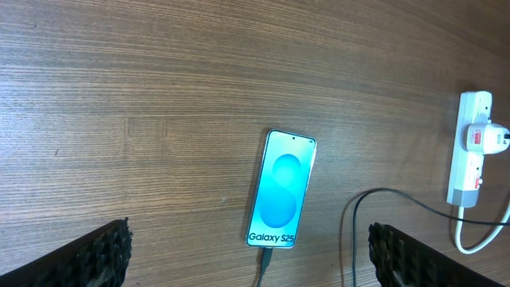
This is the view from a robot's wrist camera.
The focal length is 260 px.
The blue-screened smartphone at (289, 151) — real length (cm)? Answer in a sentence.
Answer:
The estimate for the length of the blue-screened smartphone at (289, 151) is 14.5 cm.
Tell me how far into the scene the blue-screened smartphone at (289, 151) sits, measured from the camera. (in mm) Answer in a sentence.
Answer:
Seen from the camera, the blue-screened smartphone at (289, 151) lies at a depth of 324 mm.
